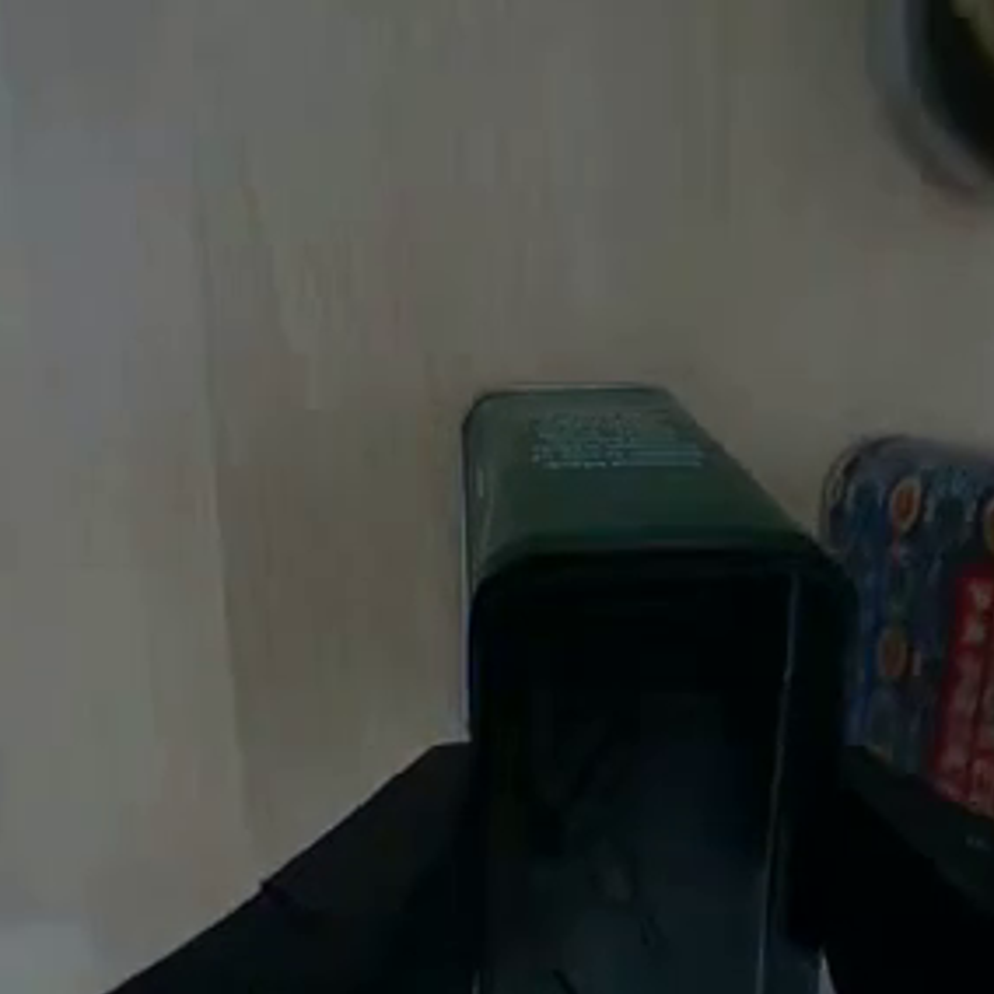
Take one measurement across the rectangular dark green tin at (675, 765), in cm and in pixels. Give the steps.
Actual size ~ 2.8 cm
Edge pixels: (472, 771), (826, 762)
Apparent size = sqrt((826 - 472)**2 + (771 - 762)**2) = 354 px
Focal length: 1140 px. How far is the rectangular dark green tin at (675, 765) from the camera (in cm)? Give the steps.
Depth = focal length * actual size / apparent size = 1140 * 2.8 / 354 = 9.0 cm
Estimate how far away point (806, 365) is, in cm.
18.4
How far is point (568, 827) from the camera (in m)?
0.09
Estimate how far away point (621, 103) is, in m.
0.17
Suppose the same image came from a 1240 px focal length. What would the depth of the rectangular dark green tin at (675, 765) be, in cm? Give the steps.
Depth = focal length * actual size / apparent size = 1240 * 2.8 / 354 = 9.8 cm
